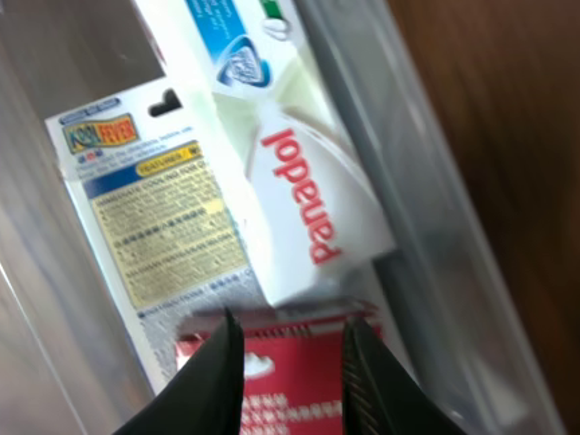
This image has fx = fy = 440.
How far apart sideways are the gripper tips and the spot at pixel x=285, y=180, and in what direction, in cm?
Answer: 0.3 to the left
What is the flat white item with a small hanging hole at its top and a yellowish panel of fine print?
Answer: Back of a Kool Fever package
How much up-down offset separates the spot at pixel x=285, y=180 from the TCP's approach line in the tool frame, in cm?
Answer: 1.4 up
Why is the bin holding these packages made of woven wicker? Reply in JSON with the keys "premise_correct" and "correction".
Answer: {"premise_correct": false, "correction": "The bin isn't wicker; it looks like smooth, see-through plastic."}
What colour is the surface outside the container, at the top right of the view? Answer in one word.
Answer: Brown
